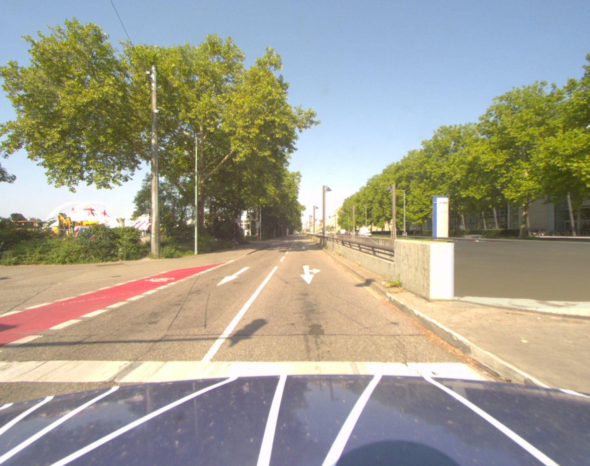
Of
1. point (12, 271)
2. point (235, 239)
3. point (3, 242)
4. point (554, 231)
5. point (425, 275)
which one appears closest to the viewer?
point (425, 275)

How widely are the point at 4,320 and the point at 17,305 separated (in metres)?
1.71

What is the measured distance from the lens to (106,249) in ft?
48.9

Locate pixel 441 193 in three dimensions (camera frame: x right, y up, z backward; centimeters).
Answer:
(2113, 576, -4181)

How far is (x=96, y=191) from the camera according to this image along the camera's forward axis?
51.0 feet

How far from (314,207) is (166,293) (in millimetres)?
49405

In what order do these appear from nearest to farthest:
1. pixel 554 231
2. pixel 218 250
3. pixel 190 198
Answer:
1. pixel 190 198
2. pixel 218 250
3. pixel 554 231

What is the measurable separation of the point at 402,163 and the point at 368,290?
58235 mm

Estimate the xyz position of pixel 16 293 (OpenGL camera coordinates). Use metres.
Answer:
(-9.15, -1.98, -8.75)

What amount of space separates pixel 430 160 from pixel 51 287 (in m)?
45.2

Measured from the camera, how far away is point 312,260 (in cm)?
1629

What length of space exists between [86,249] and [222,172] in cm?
1310

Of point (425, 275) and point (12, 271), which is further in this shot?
point (12, 271)

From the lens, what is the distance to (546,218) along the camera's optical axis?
170 feet

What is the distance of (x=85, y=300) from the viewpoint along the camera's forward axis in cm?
734

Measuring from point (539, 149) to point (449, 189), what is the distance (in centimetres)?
1937

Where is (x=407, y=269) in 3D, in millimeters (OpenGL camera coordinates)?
(2375, -791, -6104)

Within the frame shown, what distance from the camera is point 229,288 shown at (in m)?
8.66

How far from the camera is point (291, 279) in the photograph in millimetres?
10121

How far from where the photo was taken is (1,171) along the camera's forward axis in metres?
13.4

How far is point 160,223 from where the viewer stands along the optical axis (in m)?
19.4

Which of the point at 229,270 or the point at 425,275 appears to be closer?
the point at 425,275

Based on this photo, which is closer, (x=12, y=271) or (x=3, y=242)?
(x=12, y=271)
